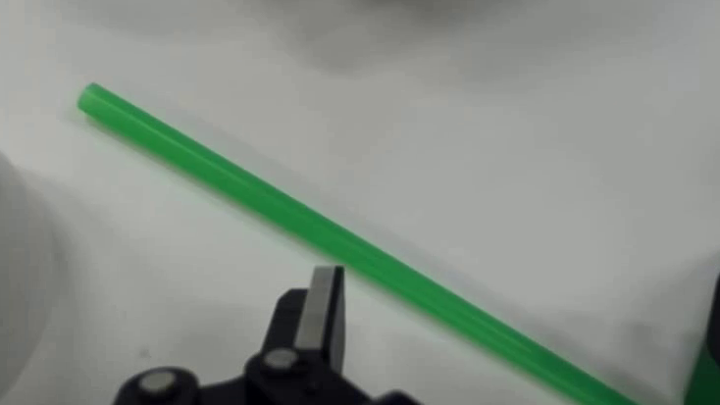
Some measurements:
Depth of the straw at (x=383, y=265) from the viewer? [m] About 0.176 meters
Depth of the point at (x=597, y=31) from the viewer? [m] About 0.174 meters
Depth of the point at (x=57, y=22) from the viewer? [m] About 0.176 meters
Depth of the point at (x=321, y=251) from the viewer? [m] About 0.178 meters
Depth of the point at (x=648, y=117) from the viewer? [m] About 0.176 meters
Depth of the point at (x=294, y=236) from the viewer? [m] About 0.178 meters
